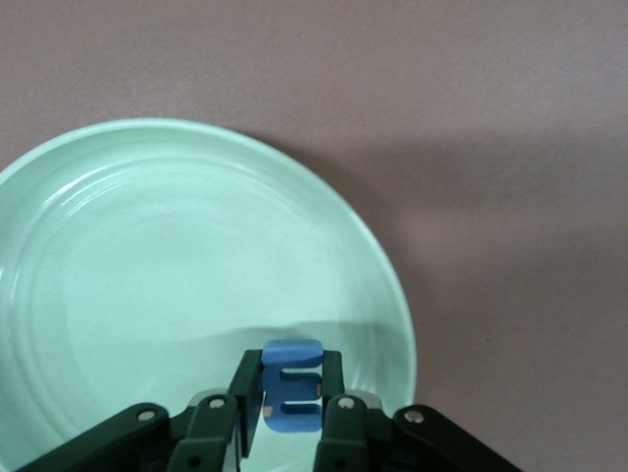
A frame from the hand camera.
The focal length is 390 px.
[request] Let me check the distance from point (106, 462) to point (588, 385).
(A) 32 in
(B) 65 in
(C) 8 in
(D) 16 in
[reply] C
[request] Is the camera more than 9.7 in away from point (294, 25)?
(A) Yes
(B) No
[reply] B
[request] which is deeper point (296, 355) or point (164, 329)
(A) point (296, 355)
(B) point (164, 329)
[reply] B
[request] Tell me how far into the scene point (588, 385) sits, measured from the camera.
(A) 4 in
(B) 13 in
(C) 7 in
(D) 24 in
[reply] C
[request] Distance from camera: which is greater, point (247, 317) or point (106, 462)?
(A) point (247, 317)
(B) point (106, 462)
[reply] A
